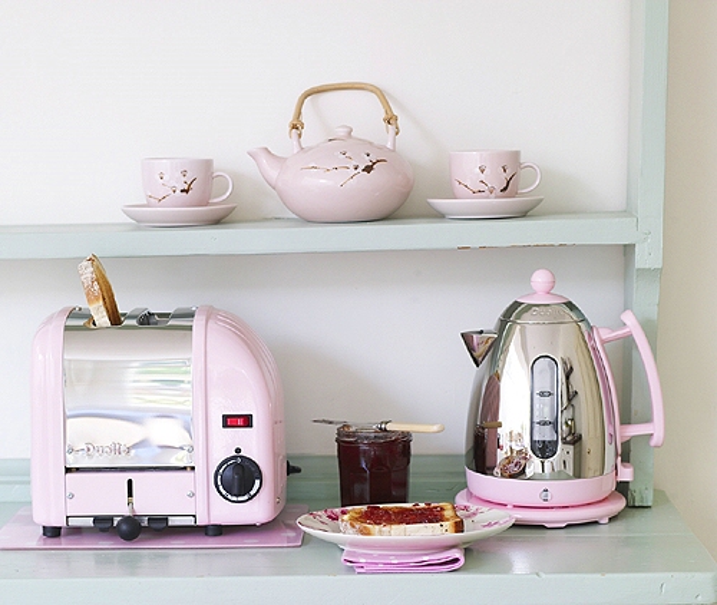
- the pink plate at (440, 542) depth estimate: 5 feet.
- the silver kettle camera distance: 6 feet.
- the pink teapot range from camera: 6 feet.
